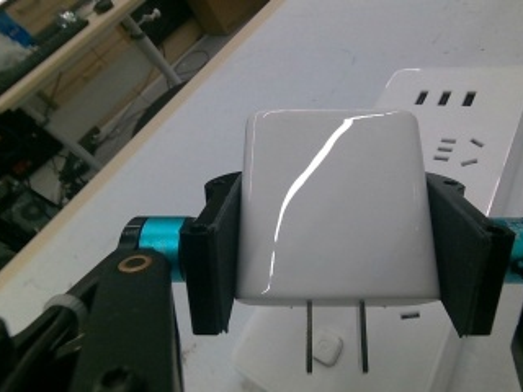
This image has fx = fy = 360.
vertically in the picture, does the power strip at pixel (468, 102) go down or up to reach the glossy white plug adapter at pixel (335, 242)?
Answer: down
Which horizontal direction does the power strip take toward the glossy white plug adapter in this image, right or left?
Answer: left
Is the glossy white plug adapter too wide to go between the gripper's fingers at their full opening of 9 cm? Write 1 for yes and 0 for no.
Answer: 0
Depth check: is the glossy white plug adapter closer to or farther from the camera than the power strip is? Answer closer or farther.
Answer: closer
